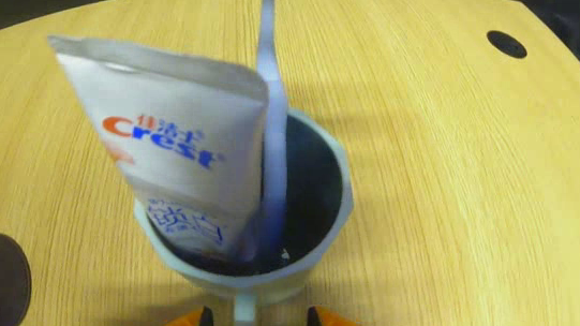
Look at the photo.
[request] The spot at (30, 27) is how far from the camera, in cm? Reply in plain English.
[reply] Relative to the camera, the spot at (30, 27) sits at a depth of 33.4 centimeters.
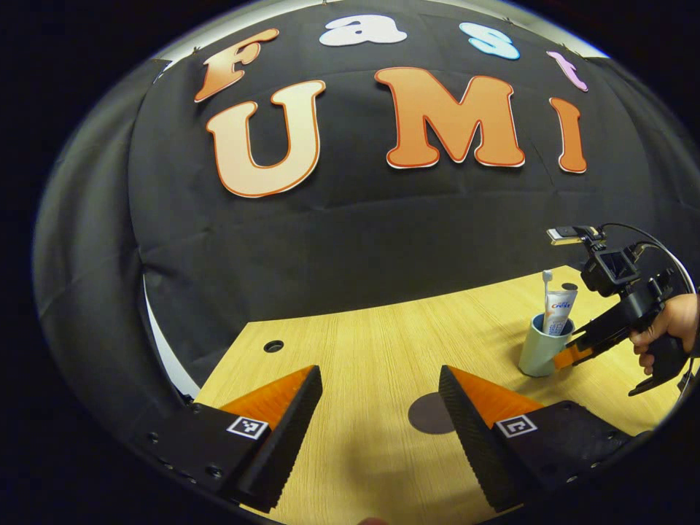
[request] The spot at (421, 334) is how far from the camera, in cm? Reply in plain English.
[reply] Relative to the camera, the spot at (421, 334) sits at a depth of 53.0 centimeters.
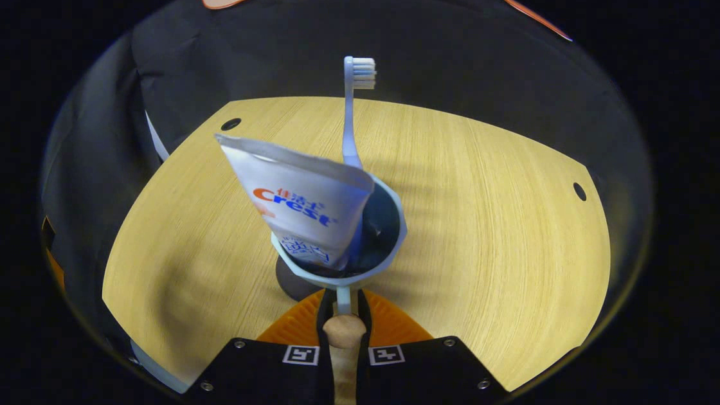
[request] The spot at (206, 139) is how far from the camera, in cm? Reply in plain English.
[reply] Relative to the camera, the spot at (206, 139) sits at a depth of 32.8 centimeters.
